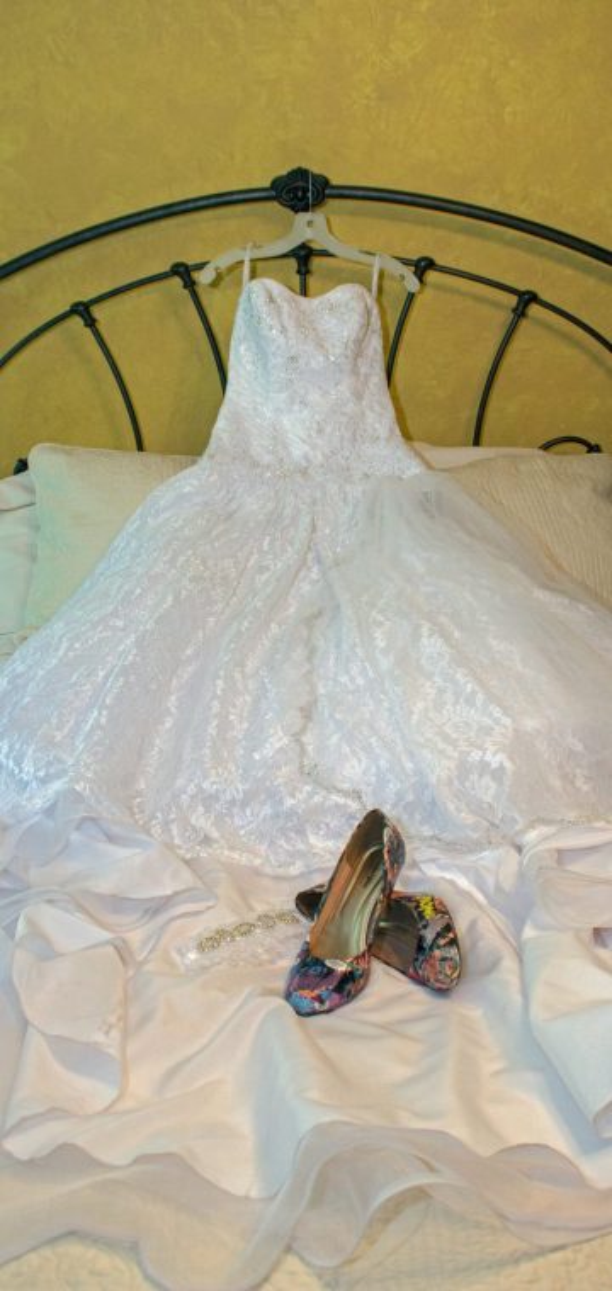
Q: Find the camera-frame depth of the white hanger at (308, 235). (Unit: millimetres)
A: The camera is 2757 millimetres from the white hanger at (308, 235).
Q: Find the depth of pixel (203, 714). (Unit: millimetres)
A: The camera is 2201 millimetres from pixel (203, 714).
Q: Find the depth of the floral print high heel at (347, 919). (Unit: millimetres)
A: The camera is 1878 millimetres from the floral print high heel at (347, 919).
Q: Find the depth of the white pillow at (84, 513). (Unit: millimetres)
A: The camera is 2611 millimetres from the white pillow at (84, 513).
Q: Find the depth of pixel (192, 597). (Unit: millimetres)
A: The camera is 2324 millimetres from pixel (192, 597).
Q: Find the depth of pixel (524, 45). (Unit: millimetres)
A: The camera is 2785 millimetres from pixel (524, 45).
